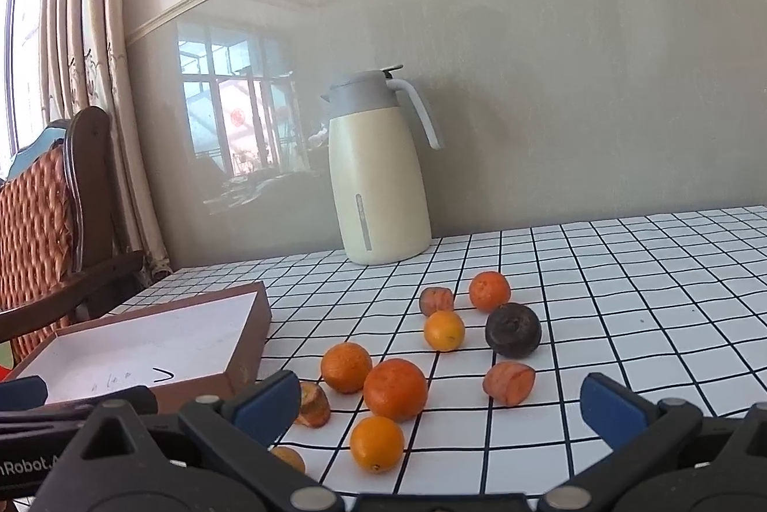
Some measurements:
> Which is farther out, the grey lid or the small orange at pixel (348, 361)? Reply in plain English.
Between the small orange at pixel (348, 361) and the grey lid, the one that lies farther from the camera is the grey lid.
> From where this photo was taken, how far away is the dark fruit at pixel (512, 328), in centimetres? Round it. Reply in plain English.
The distance from the camera to the dark fruit at pixel (512, 328) is 32 cm.
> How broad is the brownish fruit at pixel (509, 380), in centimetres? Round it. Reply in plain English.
The brownish fruit at pixel (509, 380) is roughly 3 cm across.
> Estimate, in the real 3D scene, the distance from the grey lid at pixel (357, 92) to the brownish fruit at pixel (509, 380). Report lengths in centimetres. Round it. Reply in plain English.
The distance of the grey lid at pixel (357, 92) from the brownish fruit at pixel (509, 380) is about 45 cm.
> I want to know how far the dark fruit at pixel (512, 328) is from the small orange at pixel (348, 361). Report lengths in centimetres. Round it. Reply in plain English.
The small orange at pixel (348, 361) lies at a distance from the dark fruit at pixel (512, 328) of about 12 cm.
